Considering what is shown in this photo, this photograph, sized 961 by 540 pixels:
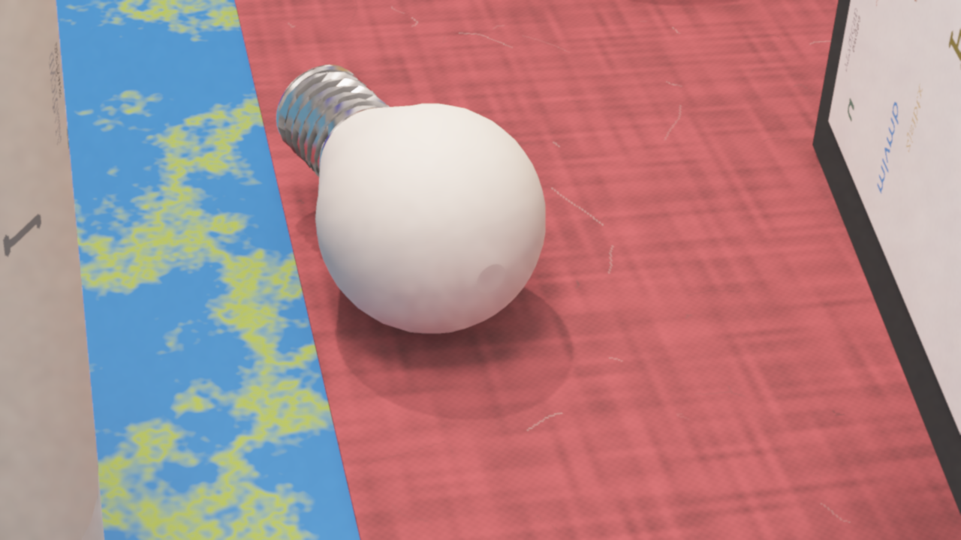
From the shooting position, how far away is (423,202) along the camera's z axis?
0.432m

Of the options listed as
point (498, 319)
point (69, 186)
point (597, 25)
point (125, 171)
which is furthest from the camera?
point (597, 25)

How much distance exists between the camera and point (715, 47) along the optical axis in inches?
23.30

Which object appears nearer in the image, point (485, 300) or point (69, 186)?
point (69, 186)

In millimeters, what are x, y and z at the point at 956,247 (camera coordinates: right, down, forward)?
(72, -3, 290)

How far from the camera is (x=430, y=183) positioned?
0.433 m

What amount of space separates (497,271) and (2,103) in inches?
6.90

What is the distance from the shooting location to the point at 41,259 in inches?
12.11

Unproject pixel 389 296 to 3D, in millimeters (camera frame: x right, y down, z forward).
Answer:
(-21, 6, 441)

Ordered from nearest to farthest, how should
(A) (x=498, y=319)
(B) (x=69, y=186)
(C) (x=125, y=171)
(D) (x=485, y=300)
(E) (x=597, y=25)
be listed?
1. (B) (x=69, y=186)
2. (D) (x=485, y=300)
3. (A) (x=498, y=319)
4. (C) (x=125, y=171)
5. (E) (x=597, y=25)

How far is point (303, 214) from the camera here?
1.663 ft

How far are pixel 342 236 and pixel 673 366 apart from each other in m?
0.087

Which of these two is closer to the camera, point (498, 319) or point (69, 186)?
point (69, 186)

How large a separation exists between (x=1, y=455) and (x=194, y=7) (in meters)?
0.305

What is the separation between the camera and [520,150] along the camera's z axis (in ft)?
1.485

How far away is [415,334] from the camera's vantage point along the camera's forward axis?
46.7 centimetres

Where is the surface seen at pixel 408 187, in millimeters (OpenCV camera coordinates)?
(-16, -19, 433)

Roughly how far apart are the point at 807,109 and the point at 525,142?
0.288 feet

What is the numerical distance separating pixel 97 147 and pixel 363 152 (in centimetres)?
11.9

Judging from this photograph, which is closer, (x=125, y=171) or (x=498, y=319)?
(x=498, y=319)

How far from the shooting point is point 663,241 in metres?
0.505

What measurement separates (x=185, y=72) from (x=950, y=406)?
0.326 m

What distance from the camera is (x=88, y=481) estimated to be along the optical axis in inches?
13.77
